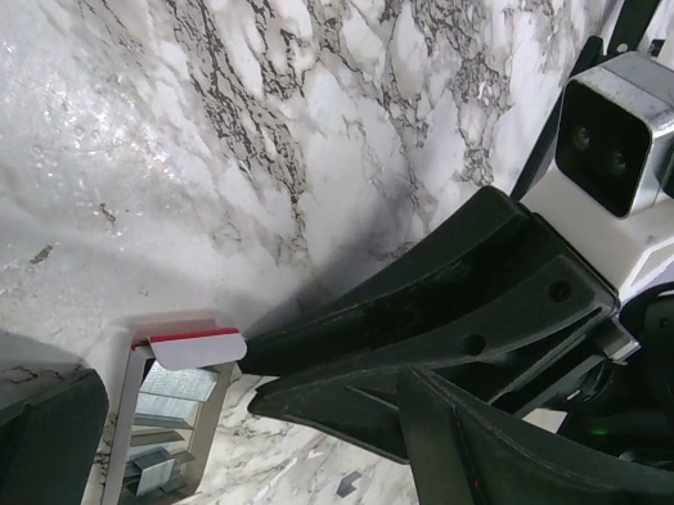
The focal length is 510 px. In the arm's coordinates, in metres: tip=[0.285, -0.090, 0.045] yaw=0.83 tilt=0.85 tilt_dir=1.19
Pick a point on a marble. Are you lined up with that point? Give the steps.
Marble: at (53, 154)
Where the gripper would land, going straight down: (197, 343)
Offset right in the picture ≈ -0.028 m
Offset up in the picture ≈ 0.066 m
Picture right, in the arm's axes = (cos(yaw), sin(yaw)) = (cos(0.83), sin(0.83)) = (0.675, 0.738)
Picture up, in the arm's axes = (-sin(yaw), cos(yaw)) = (-0.738, 0.675)
Move = offset right × picture right + offset up × picture up = -0.028 × (0.675, 0.738) + 0.066 × (-0.738, 0.675) = (-0.068, 0.024) m
New position = tip + move = (0.285, -0.090) + (-0.068, 0.024) = (0.217, -0.066) m
Length of the move = √((-0.068)² + 0.024²) = 0.072 m
Lined up (within 0.02 m)? 0.072 ≥ 0.02, so no
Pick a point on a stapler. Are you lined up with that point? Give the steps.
Stapler: at (156, 474)
Where the gripper would land, going straight down: (197, 343)
Offset right in the picture ≈ -0.021 m
Offset up in the picture ≈ -0.051 m
Picture right, in the arm's axes = (cos(yaw), sin(yaw)) = (cos(0.83), sin(0.83)) = (0.675, 0.738)
Picture up, in the arm's axes = (-sin(yaw), cos(yaw)) = (-0.738, 0.675)
Move = offset right × picture right + offset up × picture up = -0.021 × (0.675, 0.738) + (-0.051) × (-0.738, 0.675) = (0.023, -0.050) m
New position = tip + move = (0.285, -0.090) + (0.023, -0.050) = (0.308, -0.140) m
Length of the move = √(0.023² + (-0.050)²) = 0.055 m
Lined up (within 0.02 m)? 0.055 ≥ 0.02, so no
